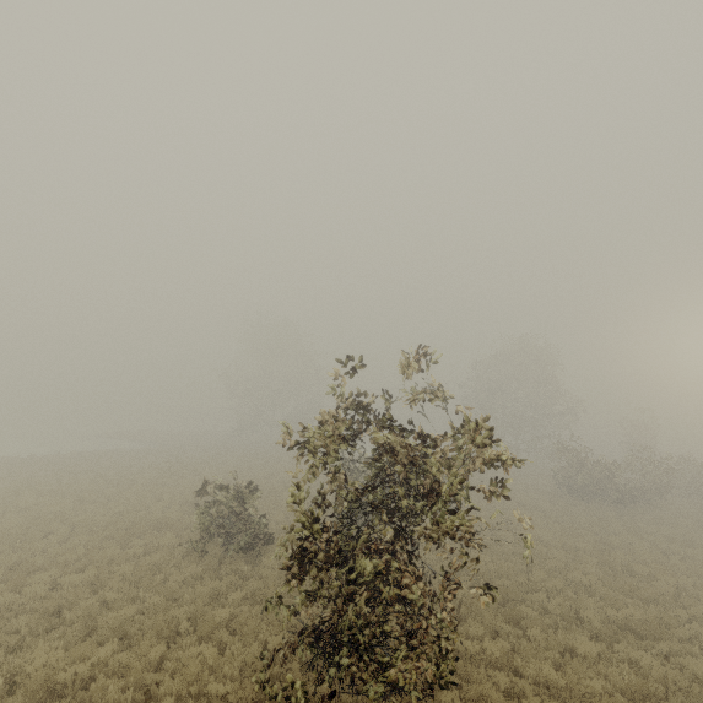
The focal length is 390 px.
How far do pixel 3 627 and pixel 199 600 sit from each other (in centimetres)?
439

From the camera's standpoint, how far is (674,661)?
10.2m

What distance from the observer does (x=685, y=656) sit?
10.5 metres

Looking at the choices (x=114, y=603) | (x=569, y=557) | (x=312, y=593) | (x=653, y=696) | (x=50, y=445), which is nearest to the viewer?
(x=312, y=593)

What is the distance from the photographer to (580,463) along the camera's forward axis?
28607 millimetres

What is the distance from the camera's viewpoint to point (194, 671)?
26.4 feet

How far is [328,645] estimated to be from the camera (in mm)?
6590

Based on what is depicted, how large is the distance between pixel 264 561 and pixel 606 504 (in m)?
25.3

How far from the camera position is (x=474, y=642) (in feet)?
31.7

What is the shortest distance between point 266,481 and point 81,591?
16.7 meters

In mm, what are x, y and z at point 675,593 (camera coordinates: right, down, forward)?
(11318, 8519, 14330)

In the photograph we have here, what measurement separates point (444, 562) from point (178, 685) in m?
9.73

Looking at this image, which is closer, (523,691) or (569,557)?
(523,691)

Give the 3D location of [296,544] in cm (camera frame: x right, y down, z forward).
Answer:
(-93, 321, 652)

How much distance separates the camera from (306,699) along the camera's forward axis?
579 centimetres

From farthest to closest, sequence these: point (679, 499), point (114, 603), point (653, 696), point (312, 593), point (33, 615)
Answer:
1. point (679, 499)
2. point (114, 603)
3. point (33, 615)
4. point (653, 696)
5. point (312, 593)

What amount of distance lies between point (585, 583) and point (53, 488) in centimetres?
2568

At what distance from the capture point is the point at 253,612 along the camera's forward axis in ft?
35.4

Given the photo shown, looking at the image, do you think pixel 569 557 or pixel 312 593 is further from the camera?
pixel 569 557

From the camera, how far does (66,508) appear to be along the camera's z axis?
18687 mm

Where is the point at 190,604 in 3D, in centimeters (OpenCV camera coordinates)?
(-438, 688, 1060)

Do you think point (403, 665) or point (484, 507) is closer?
point (403, 665)
